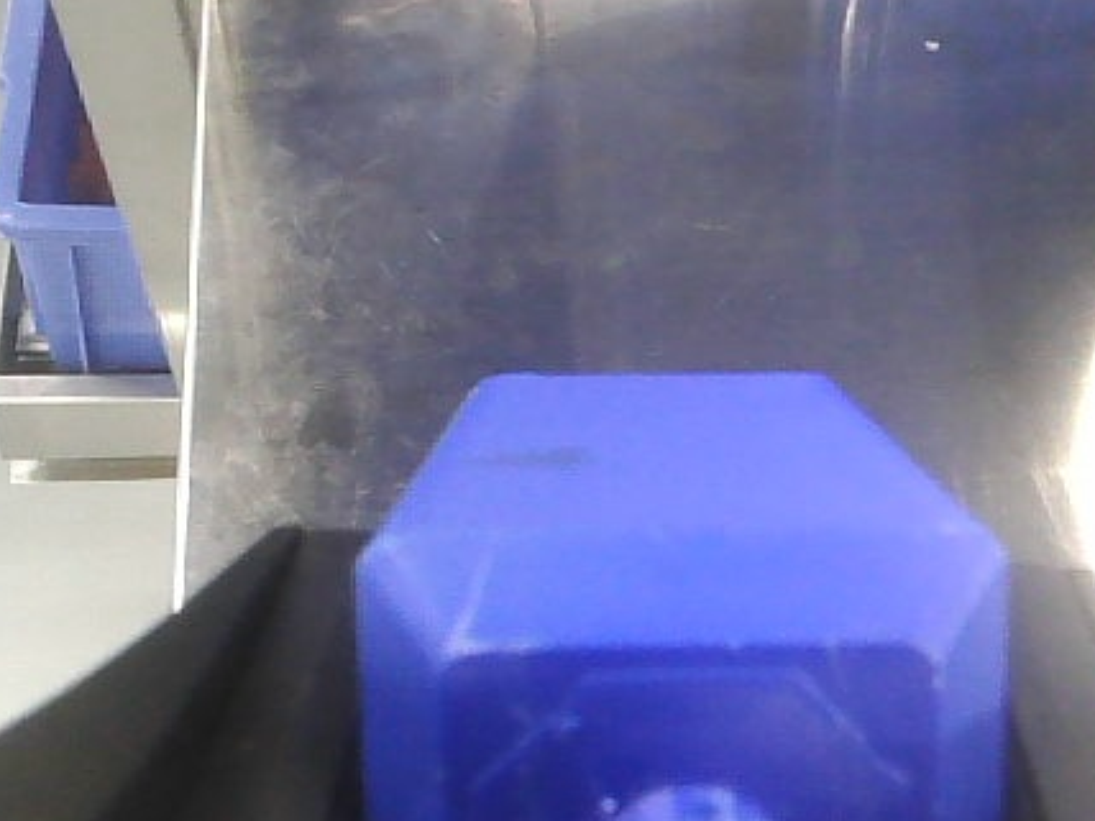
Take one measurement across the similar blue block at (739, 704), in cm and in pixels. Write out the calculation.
Physical span ≈ 4.2 cm
Endpoints: (364, 704), (1004, 704)
Span in pixels = 1004 − 364 = 640 px
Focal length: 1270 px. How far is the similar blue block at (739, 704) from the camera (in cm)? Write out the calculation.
Distance from the camera = focal length × physical span / span in pixels = 1270 × 4.2 / 640 = 8.3 cm
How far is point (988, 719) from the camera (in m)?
0.08
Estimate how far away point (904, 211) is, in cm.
41.9
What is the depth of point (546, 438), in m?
0.11
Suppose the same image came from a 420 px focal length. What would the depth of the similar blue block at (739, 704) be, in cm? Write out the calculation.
Distance from the camera = focal length × physical span / span in pixels = 420 × 4.2 / 640 = 2.8 cm
